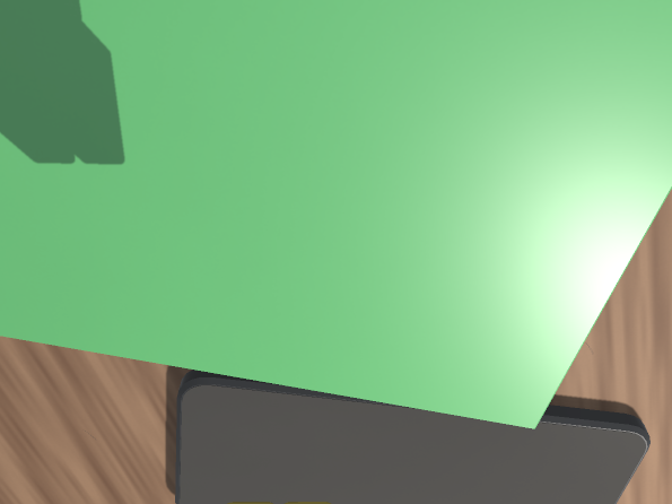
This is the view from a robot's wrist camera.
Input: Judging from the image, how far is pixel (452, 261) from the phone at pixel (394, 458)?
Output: Approximately 101 millimeters.
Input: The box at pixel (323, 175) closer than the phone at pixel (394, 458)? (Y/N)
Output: Y
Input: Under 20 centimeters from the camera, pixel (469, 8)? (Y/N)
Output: Y
